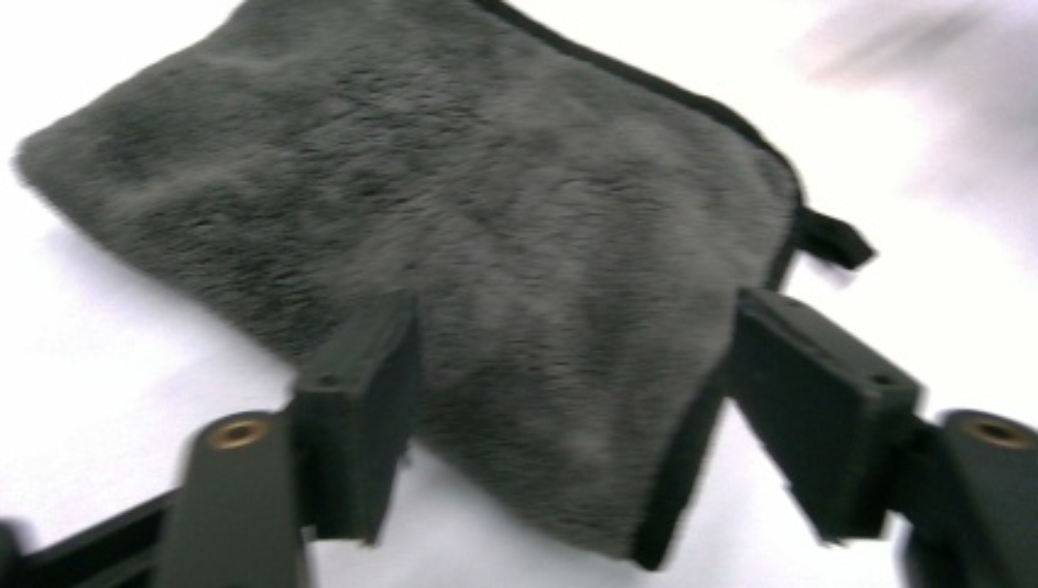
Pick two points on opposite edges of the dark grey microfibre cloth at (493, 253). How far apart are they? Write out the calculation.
Real span ≈ 19.2 cm
Endpoints: (138, 74), (715, 365)
Apparent span = √((715 − 138)² + (365 − 74)²) = 646 px
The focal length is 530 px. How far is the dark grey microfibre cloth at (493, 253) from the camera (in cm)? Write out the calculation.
Distance = focal length × real span / apparent span = 530 × 19.2 / 646 = 15.8 cm
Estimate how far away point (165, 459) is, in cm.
13.4
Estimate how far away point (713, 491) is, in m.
0.149
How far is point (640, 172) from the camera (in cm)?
17.4
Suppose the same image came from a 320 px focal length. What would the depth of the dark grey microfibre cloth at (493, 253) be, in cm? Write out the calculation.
Distance = focal length × real span / apparent span = 320 × 19.2 / 646 = 9.5 cm
